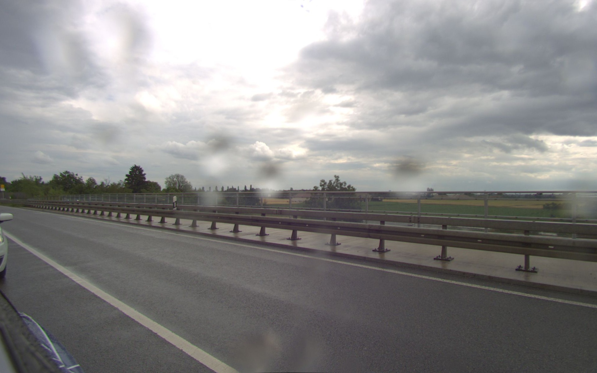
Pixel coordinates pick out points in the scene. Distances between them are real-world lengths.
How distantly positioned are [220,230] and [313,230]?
4.33 meters

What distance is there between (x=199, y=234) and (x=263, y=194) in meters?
4.48

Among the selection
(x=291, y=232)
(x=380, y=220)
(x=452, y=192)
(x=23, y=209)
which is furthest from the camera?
(x=23, y=209)

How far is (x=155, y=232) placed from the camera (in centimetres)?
1127

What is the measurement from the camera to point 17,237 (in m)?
10.8

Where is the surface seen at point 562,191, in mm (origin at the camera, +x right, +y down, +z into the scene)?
(6451, 148, 7441)

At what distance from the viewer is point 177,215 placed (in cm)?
1261

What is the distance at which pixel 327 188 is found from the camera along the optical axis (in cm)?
4504

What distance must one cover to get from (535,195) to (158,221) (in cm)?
1482

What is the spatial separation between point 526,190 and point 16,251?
13239mm

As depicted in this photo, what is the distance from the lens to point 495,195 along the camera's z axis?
8.26m

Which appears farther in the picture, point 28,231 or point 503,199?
point 28,231

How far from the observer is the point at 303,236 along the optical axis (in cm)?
950

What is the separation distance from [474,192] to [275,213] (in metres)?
5.64

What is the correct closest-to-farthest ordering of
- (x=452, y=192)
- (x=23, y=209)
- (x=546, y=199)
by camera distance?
(x=546, y=199), (x=452, y=192), (x=23, y=209)

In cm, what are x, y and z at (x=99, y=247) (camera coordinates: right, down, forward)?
(-524, 163, 837)

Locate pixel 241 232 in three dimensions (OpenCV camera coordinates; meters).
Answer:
(-1.77, 1.55, 10.50)

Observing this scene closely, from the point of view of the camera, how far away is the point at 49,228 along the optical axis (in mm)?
13770

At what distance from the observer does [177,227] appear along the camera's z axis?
40.9ft

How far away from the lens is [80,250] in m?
7.97

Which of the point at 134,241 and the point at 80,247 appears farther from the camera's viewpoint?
the point at 134,241

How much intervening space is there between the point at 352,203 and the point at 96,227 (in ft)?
116

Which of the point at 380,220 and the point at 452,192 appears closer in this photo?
the point at 380,220
